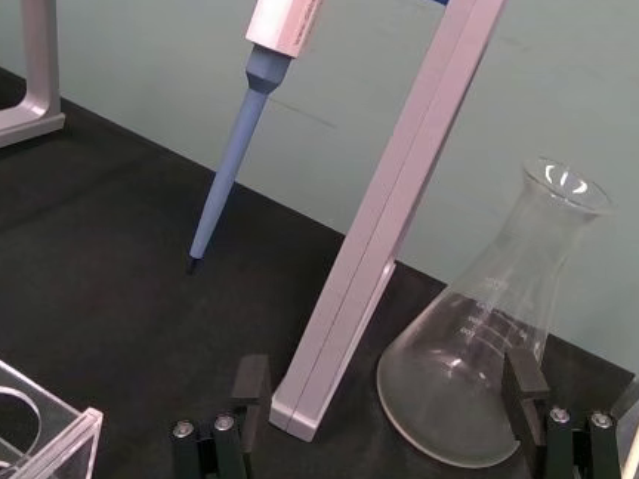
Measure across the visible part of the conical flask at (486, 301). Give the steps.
Physical size ≈ 15.3 cm
Edge pixels: (429, 458), (536, 165)
Size in pixels = √((536 - 429)² + (458 - 165)²) = 312 px
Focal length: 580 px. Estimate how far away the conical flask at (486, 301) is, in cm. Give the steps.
Depth = focal length × physical size / size in pixels = 580 × 15.3 / 312 = 28.4 cm
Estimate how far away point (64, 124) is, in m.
0.455
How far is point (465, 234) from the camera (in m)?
0.692
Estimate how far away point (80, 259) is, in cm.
33.4
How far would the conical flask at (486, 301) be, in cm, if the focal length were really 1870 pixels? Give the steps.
Depth = focal length × physical size / size in pixels = 1870 × 15.3 / 312 = 91.7 cm
